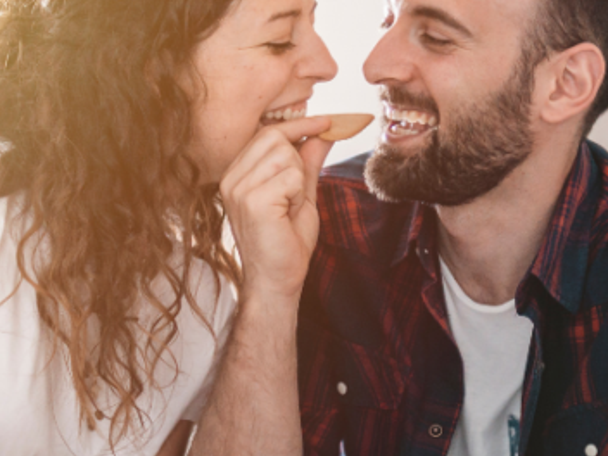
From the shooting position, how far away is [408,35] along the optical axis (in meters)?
1.72

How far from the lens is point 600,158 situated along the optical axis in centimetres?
164

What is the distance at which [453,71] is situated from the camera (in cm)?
170

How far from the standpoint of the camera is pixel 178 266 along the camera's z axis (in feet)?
4.63

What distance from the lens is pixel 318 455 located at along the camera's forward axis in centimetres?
156

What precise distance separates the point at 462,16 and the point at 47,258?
65 centimetres

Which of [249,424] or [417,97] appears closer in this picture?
[249,424]

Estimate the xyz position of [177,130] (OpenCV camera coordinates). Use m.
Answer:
(-0.12, -0.09, 1.39)

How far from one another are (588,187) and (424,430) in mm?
323

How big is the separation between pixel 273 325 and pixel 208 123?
207 mm

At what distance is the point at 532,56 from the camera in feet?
5.62

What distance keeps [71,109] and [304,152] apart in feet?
0.90

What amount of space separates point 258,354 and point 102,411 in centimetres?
17

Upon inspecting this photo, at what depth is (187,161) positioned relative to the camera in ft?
4.64

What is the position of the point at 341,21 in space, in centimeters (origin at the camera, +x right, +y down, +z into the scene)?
(7, -41, 292)

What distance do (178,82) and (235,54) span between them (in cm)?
6

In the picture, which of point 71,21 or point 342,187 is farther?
point 342,187

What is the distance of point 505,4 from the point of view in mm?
1706

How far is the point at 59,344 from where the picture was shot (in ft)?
4.25

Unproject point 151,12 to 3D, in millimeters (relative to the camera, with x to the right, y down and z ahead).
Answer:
(-141, -198, 1337)

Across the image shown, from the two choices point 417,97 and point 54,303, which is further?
point 417,97
